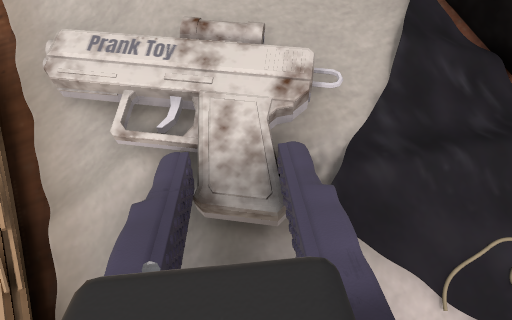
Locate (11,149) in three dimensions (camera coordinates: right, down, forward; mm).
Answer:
(-127, -5, 219)

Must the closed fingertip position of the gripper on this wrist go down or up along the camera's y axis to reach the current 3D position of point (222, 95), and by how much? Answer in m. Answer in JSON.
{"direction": "up", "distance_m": 0.030}

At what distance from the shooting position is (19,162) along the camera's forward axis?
0.707ft

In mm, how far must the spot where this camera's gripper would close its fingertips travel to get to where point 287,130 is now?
55

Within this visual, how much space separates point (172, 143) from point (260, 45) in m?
0.061

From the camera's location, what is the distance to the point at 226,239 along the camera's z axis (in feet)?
0.624

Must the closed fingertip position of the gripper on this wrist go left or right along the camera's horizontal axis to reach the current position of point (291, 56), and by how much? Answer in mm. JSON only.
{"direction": "right", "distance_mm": 24}

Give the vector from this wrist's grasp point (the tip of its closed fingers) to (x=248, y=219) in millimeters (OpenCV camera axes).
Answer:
(5, 21, 0)

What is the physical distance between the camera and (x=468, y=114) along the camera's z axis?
21.5 centimetres

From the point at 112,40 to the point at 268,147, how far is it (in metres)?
0.093

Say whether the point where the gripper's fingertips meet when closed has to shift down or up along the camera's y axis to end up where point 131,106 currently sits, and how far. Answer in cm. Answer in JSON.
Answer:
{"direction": "up", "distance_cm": 2.7}

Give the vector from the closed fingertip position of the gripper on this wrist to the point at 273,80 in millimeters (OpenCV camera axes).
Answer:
(16, -38, 18)

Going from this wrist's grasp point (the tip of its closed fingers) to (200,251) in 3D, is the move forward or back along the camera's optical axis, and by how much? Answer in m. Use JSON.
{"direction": "forward", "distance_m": 0.019}

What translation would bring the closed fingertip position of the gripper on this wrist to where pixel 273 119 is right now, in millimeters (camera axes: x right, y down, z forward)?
(16, -20, 18)

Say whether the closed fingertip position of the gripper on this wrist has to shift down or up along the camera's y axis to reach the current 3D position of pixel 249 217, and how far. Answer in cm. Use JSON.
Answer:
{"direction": "down", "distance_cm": 2.0}

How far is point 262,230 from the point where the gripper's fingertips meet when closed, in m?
0.039

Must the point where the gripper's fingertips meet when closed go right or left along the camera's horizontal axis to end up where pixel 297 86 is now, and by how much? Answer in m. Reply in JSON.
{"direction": "right", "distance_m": 0.026}

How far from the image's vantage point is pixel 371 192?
193 mm

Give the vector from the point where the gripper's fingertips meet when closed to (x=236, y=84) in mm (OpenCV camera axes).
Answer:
(0, -36, 18)
